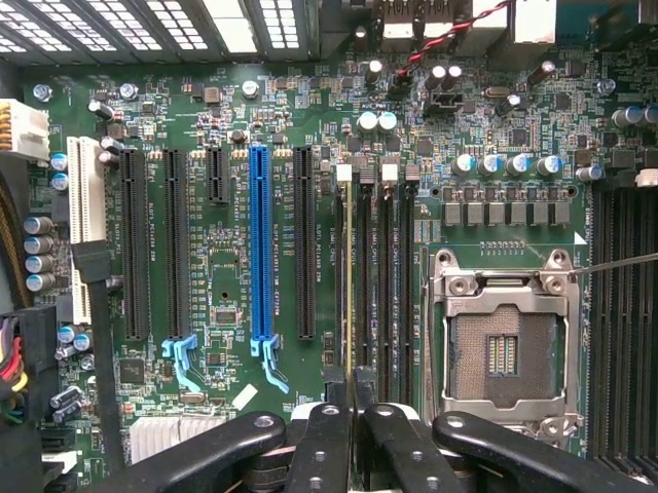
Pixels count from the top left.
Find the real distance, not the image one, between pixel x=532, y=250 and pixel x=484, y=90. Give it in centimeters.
8.1 centimeters
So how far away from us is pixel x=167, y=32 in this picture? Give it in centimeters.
16.5 centimeters
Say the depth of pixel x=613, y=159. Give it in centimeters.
19.2 centimeters
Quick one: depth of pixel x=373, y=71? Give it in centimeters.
18.2 centimeters
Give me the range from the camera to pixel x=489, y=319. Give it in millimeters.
196 millimeters
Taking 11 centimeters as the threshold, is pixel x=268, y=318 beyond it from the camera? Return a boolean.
True
